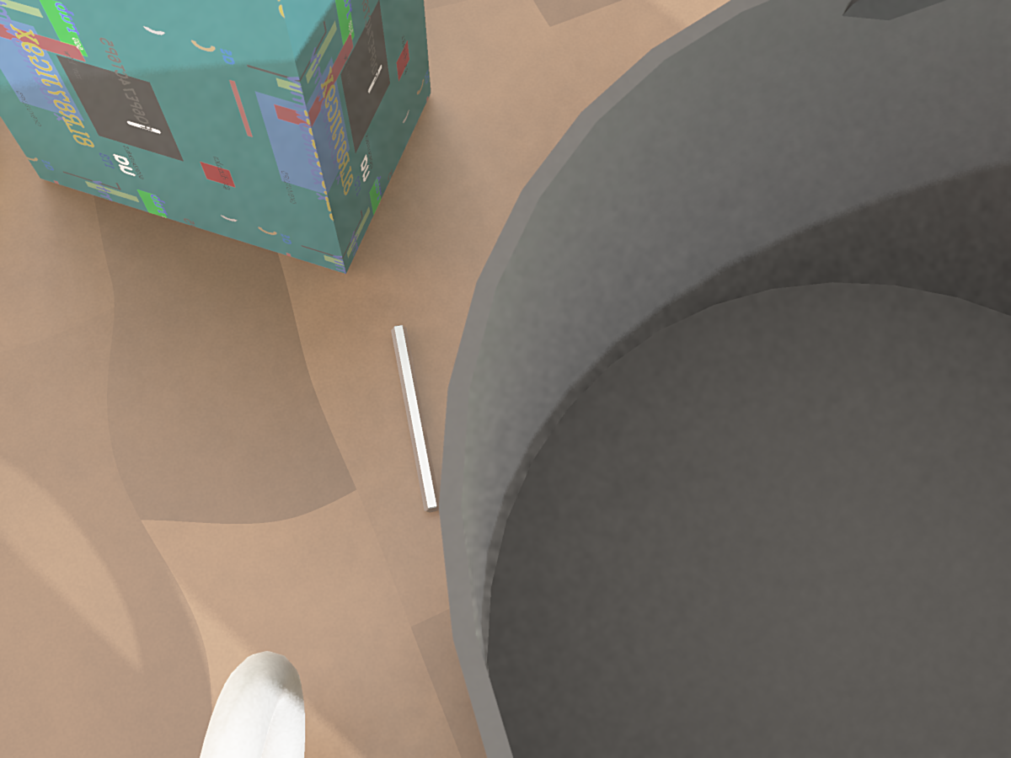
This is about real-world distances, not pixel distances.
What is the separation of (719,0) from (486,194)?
10.0 centimetres

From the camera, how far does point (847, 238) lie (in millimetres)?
269

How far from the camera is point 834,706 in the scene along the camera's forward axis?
0.243 metres

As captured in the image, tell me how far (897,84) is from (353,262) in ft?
0.471

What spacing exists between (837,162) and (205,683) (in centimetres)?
18.2

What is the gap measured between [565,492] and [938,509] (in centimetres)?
8.9

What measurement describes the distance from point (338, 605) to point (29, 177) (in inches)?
5.95

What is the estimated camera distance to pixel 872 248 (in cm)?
27.3

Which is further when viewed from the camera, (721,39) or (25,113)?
(25,113)

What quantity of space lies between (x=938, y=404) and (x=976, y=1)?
10.8 cm

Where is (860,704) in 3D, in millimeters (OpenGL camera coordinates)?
(79, -72, -243)

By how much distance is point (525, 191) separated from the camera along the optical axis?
0.166 m

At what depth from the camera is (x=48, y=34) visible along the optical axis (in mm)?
237

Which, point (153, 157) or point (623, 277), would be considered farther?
point (153, 157)

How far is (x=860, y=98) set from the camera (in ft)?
0.723

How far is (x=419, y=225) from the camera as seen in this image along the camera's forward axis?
0.980 ft

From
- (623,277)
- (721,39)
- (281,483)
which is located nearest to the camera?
(721,39)

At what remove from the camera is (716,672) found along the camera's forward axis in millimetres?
246

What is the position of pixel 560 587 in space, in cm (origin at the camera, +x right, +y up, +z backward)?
(1.3, -4.8, -25.3)

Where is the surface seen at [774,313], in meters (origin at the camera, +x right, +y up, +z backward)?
(0.070, 0.017, -0.284)

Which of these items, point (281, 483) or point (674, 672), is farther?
point (281, 483)

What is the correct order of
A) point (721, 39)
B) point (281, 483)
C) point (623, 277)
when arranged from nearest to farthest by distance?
point (721, 39) → point (623, 277) → point (281, 483)

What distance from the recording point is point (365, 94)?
10.30 inches
